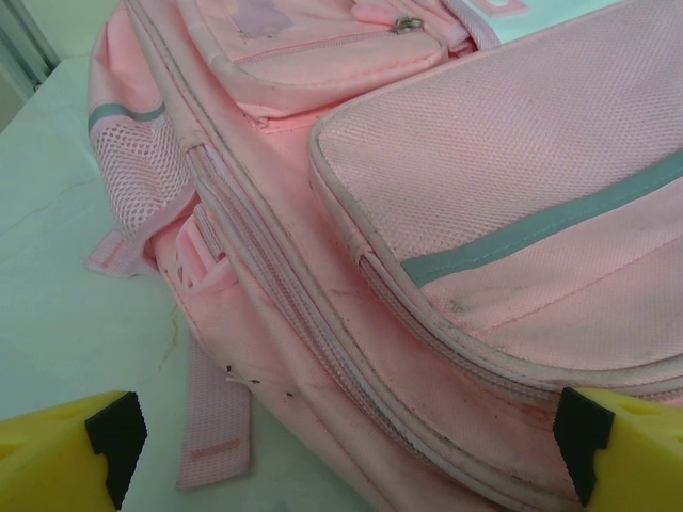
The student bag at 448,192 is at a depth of 13.7 centimetres.
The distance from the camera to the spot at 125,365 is 17.8 centimetres.
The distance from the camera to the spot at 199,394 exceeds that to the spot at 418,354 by 4.4 centimetres.
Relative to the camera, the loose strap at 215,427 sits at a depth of 15.8 centimetres.
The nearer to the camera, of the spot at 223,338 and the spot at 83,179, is the spot at 223,338.
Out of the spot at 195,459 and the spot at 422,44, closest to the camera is the spot at 195,459.
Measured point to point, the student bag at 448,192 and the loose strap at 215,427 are 12.1 centimetres apart.
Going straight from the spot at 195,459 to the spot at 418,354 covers 9.3 centimetres.
